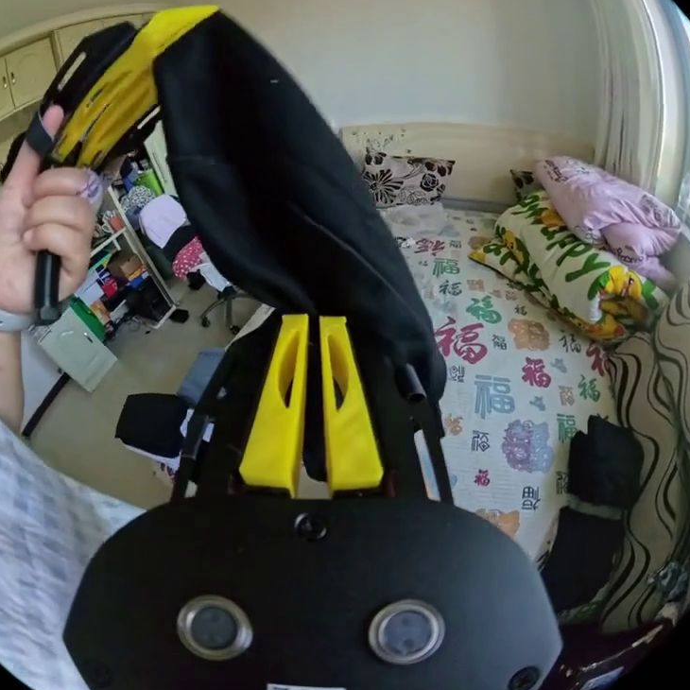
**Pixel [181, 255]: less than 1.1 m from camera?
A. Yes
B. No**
B.

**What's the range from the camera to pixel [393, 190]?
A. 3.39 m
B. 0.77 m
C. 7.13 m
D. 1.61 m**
D.

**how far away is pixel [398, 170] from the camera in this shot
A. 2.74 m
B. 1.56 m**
B.

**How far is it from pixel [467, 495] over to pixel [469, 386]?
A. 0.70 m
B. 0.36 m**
B.

